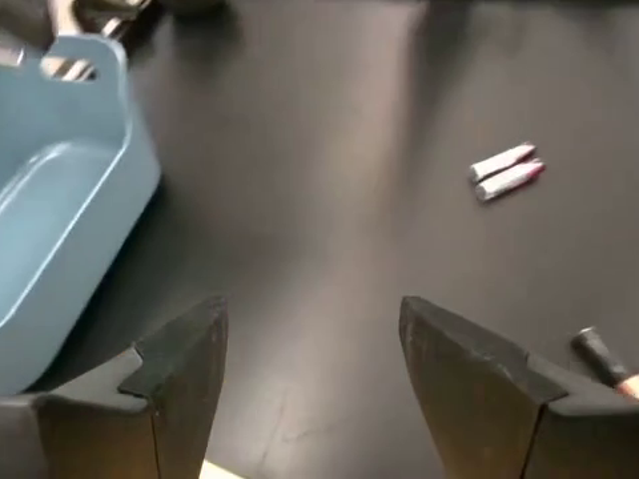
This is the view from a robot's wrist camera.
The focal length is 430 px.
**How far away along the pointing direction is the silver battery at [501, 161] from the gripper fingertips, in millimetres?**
252

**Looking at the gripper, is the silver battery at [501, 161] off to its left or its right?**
right

